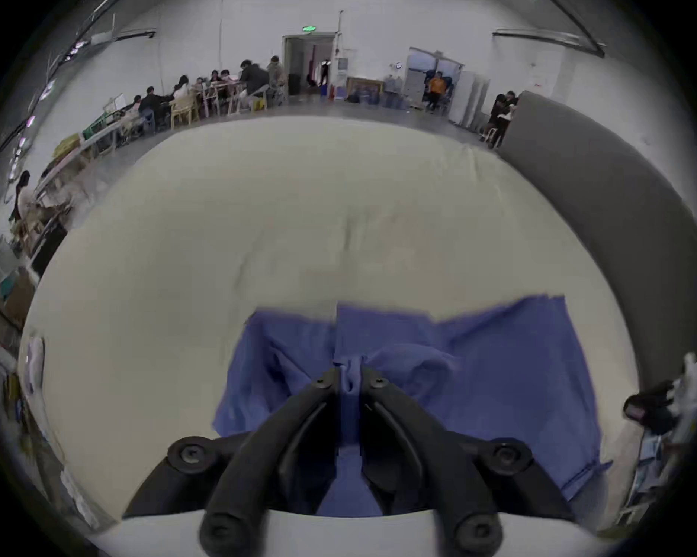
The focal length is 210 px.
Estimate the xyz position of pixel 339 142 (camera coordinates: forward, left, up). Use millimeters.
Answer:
(602, 29, 446)

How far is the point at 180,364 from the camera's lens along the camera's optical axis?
0.176 m

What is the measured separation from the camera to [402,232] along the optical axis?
1.125 feet

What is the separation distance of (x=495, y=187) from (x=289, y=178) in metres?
0.644

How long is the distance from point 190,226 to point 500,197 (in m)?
0.808

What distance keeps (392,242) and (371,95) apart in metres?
6.151

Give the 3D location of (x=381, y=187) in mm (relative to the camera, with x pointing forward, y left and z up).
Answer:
(429, -72, 197)

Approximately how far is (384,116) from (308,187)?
4.510m

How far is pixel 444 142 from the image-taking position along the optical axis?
2.663 feet

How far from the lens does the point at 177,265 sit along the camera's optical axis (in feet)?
0.834

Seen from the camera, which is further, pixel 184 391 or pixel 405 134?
pixel 405 134

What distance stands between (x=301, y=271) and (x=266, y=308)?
2.69 inches

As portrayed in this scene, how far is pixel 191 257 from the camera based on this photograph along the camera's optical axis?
266mm

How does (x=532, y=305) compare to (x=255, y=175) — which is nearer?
(x=532, y=305)

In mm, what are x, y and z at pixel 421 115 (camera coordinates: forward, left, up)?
(4470, -2035, 4505)

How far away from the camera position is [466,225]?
38.4cm

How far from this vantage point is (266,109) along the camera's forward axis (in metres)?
3.230

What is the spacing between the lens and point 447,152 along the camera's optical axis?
0.699 m

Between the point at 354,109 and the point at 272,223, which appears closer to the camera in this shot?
the point at 272,223

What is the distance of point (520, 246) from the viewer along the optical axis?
1.221 ft

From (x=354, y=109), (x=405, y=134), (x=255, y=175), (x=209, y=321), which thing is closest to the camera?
(x=209, y=321)

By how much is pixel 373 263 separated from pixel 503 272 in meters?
0.245

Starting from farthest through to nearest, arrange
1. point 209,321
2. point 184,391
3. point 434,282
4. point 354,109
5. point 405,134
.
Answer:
1. point 354,109
2. point 405,134
3. point 434,282
4. point 209,321
5. point 184,391
